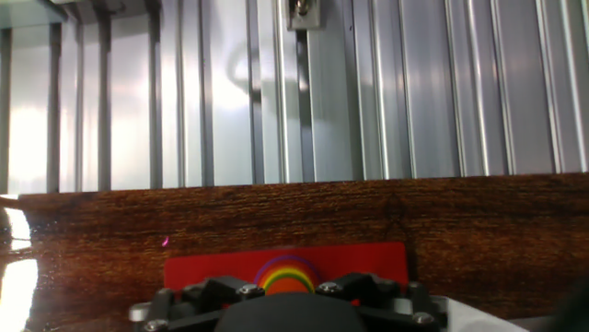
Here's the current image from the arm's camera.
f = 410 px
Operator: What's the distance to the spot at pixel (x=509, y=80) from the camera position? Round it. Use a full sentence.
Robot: Relative to the camera, the spot at pixel (x=509, y=80) sits at a depth of 13 inches.
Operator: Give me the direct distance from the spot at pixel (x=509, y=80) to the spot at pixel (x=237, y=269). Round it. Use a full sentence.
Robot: Measured in 3D, the distance from the spot at pixel (x=509, y=80) to the spot at pixel (x=237, y=269) is 10 inches.
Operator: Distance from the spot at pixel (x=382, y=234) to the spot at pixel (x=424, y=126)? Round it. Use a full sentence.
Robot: The distance of the spot at pixel (x=424, y=126) from the spot at pixel (x=382, y=234) is about 4 inches.
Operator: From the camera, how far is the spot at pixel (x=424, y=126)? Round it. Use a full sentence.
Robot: The range from the camera to the spot at pixel (x=424, y=126) is 13 inches.
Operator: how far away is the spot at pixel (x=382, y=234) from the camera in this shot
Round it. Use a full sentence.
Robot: Measured from the camera, the spot at pixel (x=382, y=234) is 12 inches away.
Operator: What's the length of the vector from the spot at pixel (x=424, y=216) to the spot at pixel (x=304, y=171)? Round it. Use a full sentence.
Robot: The real-world distance between the spot at pixel (x=424, y=216) and the spot at pixel (x=304, y=171) is approximately 4 inches.
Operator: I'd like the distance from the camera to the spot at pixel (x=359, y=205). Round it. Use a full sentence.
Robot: Along the camera's viewing axis, the spot at pixel (x=359, y=205) is 13 inches out.
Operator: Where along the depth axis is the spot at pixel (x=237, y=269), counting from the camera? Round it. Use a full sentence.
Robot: The distance between the lens and the spot at pixel (x=237, y=269) is 12 inches.
